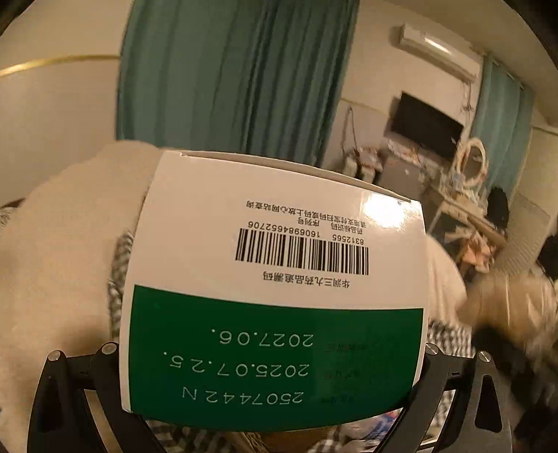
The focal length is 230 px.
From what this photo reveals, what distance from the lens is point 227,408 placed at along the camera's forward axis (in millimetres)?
44

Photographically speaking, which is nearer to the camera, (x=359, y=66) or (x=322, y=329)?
(x=322, y=329)

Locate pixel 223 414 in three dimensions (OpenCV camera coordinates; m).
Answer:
(-0.014, 0.050, 0.043)

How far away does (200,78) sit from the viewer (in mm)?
1278

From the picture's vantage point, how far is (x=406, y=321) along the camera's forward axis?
6.3 centimetres

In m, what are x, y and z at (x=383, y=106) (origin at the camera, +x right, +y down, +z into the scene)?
(1.004, -1.160, 1.770)

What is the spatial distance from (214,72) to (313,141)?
47.08 inches

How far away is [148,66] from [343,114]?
174.4 centimetres

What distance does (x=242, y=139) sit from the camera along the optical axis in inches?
90.11

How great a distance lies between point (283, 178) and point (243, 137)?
95.69 inches

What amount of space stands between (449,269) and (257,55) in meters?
2.380

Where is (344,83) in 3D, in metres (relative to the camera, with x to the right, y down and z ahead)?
(0.639, -1.386, 1.796)

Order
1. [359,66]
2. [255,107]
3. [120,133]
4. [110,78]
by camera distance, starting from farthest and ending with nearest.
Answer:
[255,107] → [359,66] → [120,133] → [110,78]

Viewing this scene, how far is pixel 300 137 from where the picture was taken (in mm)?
2184

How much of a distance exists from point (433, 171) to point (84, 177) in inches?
101.47

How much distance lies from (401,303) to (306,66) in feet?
7.915

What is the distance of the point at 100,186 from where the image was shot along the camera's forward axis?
0.446 metres

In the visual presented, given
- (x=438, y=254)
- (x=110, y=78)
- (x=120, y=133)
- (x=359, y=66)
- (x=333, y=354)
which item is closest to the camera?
(x=333, y=354)

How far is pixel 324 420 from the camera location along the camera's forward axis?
0.047m

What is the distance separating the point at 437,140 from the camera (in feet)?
5.547

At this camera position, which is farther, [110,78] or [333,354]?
[110,78]

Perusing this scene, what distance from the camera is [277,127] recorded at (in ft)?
7.193

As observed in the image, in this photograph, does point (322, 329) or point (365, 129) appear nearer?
point (322, 329)
